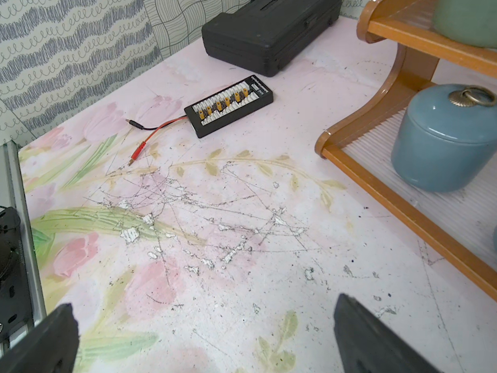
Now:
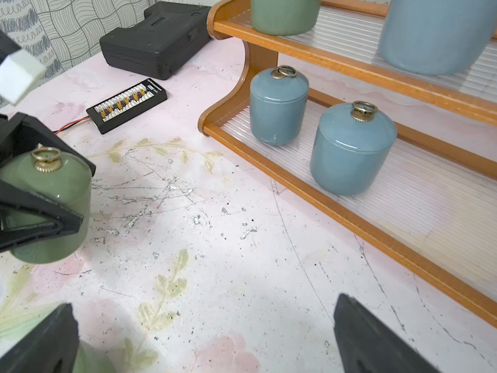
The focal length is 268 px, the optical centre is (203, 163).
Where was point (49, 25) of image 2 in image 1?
[152, 11]
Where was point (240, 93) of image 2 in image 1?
[377, 108]
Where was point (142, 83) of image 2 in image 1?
[245, 81]
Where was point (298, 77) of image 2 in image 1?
out of view
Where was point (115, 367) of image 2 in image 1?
out of view
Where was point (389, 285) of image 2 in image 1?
out of view
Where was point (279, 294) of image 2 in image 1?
out of view
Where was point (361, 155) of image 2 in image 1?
out of view
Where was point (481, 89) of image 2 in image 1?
out of view
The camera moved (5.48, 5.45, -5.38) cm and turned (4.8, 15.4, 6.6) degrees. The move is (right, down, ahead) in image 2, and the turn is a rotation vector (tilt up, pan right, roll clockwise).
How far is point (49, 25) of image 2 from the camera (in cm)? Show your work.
Same point in image 1: (152, 11)
Lens distortion: small, but non-square pixels can throw off triangulation
Depth ≈ 64.0 cm
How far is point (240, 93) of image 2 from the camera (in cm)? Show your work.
Same point in image 1: (377, 108)
Lens distortion: small, but non-square pixels can throw off triangulation
Depth ≈ 45.1 cm
